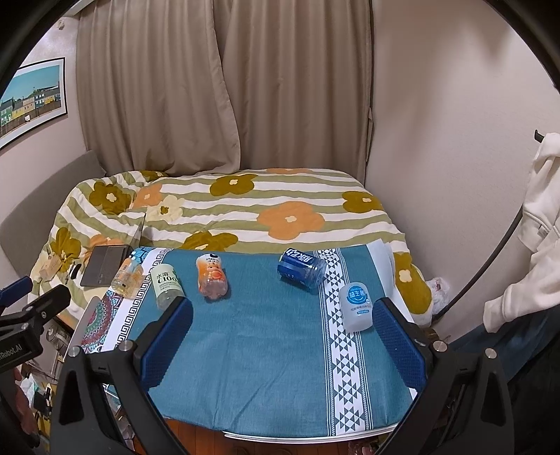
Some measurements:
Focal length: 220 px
* **distance camera to the blue cup @ (301,268) (cm):** 41
* **distance camera to the white cup @ (356,306) (cm):** 34
* **distance camera to the table @ (280,368) (cm):** 31
* **distance camera to the surface at (426,94) (cm):** 64
* **distance camera to the surface at (168,138) (cm):** 128
* **distance camera to the surface at (380,65) (cm):** 92
* **depth to the surface at (119,304) (cm):** 39
* **the surface at (160,312) camera distance (cm):** 39
